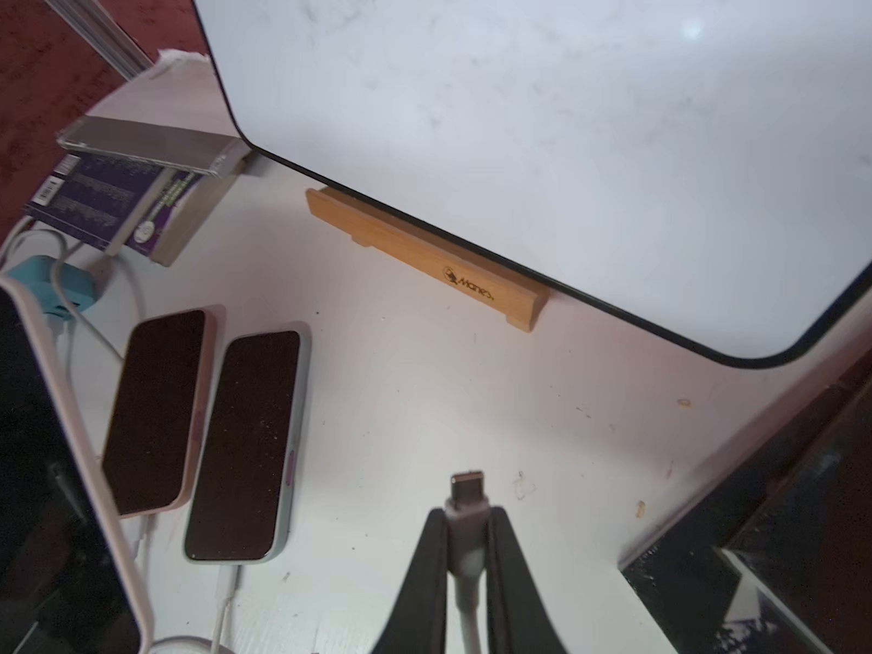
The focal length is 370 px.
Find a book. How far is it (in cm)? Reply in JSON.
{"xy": [96, 194], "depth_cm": 39.4}
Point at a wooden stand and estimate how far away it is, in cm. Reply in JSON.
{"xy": [471, 273], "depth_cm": 21.2}
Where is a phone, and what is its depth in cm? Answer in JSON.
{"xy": [246, 478], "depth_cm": 25.5}
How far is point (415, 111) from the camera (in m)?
0.20
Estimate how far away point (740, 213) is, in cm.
13.9
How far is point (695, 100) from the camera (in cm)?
12.9
